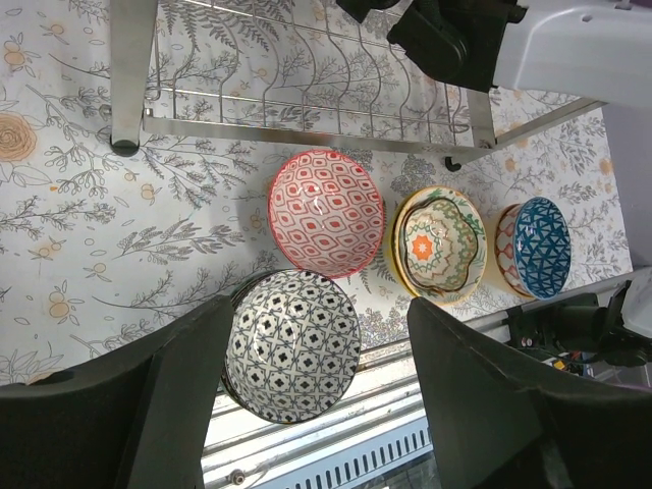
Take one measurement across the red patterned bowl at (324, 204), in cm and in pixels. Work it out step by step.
Real span ≈ 10.9 cm
Edges: (269, 213), (383, 213)
Span in the image = 383 - 269 = 114 px
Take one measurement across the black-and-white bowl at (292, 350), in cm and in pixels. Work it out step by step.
Real span ≈ 11.2 cm
Edges: (278, 422), (311, 272)
Span in the image = √((311 - 278)² + (422 - 272)²) = 154 px
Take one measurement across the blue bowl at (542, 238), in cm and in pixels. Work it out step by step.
Real span ≈ 11.6 cm
Edges: (542, 198), (542, 299)
Span in the image = 299 - 198 = 101 px
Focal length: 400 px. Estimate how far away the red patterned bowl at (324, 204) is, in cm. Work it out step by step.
Depth = focal length × real span / span in the image = 400 × 10.9 / 114 = 38.2 cm
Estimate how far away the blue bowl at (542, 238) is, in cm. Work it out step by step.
Depth = focal length × real span / span in the image = 400 × 11.6 / 101 = 45.9 cm
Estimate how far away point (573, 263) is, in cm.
60.7
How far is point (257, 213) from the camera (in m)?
0.385
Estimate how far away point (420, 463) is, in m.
0.436
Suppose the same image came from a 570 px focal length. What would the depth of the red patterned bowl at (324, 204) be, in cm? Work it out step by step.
Depth = focal length × real span / span in the image = 570 × 10.9 / 114 = 54.5 cm
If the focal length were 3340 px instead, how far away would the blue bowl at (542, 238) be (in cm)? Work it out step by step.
Depth = focal length × real span / span in the image = 3340 × 11.6 / 101 = 383.6 cm
